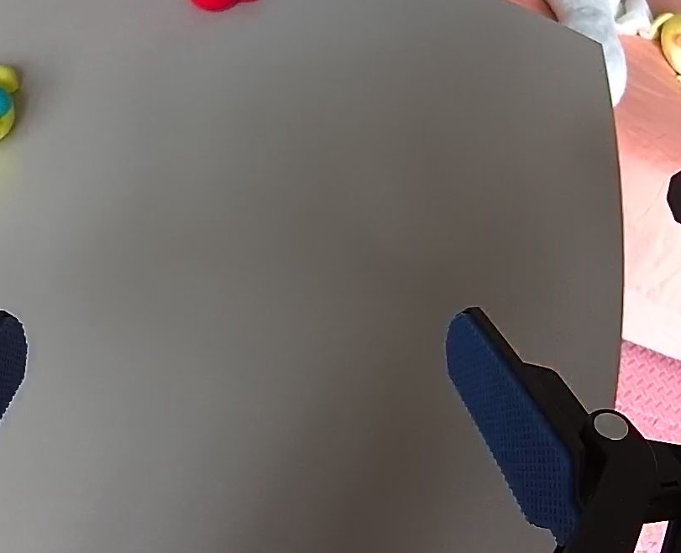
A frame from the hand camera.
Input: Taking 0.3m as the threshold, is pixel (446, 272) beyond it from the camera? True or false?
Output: false
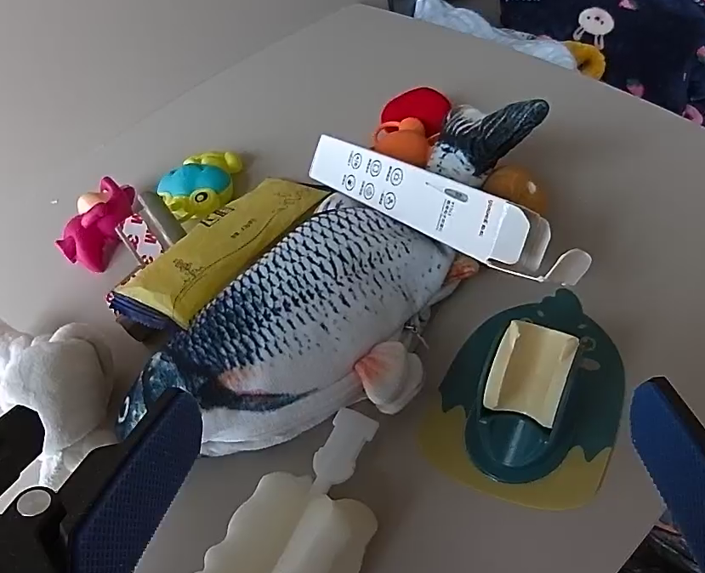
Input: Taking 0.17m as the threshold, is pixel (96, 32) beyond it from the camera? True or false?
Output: true
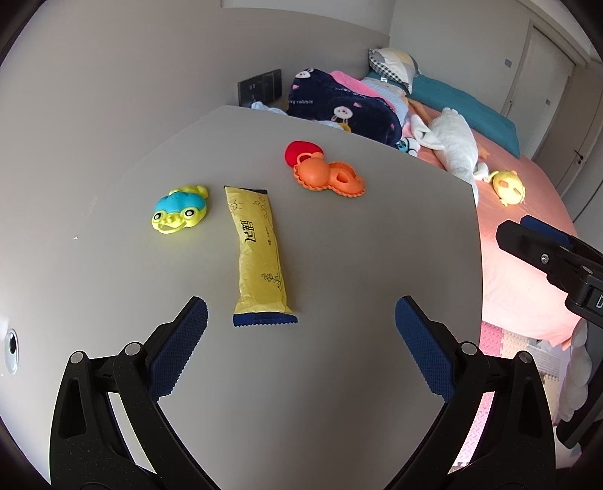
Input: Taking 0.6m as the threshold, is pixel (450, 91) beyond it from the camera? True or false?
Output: true
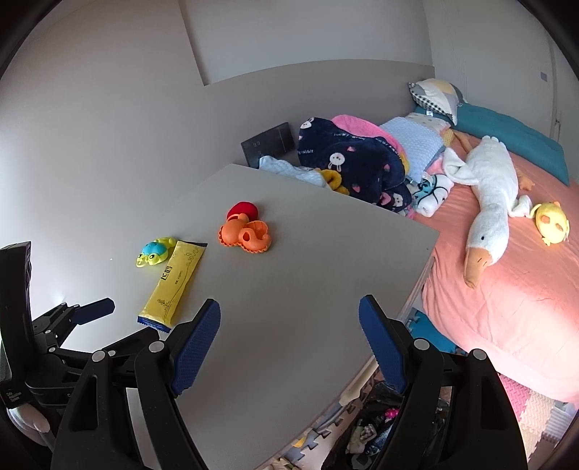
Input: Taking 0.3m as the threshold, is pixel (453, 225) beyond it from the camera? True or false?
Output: true
